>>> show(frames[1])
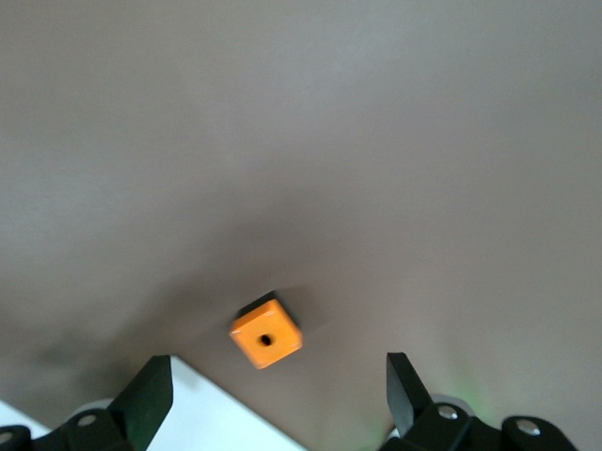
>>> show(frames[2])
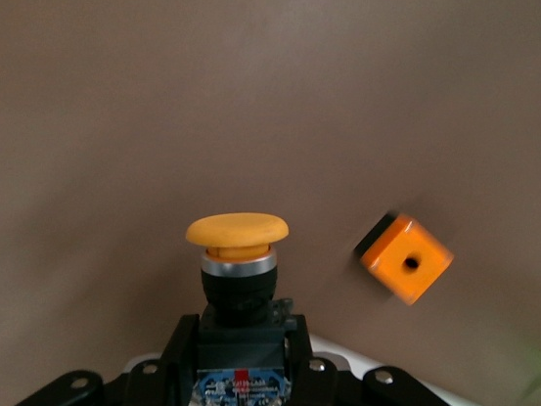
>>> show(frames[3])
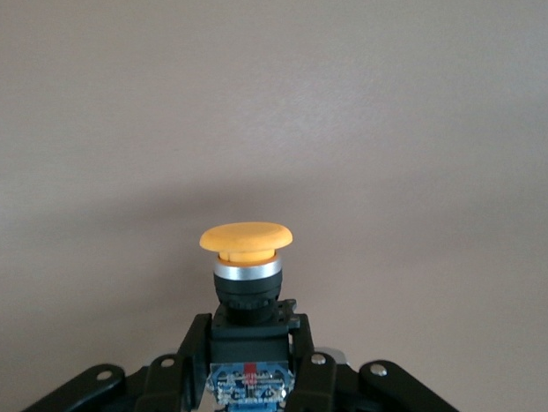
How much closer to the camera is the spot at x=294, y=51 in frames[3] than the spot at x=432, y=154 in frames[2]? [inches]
8.7

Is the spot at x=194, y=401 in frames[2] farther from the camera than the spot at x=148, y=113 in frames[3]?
no

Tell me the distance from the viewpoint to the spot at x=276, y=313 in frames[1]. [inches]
20.9

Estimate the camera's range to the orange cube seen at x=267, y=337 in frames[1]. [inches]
21.7

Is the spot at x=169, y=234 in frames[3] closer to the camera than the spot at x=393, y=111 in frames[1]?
yes

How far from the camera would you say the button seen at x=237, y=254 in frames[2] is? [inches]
5.5

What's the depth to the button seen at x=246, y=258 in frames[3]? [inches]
5.5

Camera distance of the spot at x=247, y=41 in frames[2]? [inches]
17.7

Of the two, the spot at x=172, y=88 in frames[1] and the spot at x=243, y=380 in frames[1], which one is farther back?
spot at x=243, y=380 in frames[1]

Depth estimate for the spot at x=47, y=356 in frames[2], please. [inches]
19.9

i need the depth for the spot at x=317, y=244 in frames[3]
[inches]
11.9

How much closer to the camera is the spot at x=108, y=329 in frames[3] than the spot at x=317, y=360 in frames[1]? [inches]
12.7

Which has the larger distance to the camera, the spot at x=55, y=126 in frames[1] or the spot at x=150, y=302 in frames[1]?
spot at x=150, y=302 in frames[1]

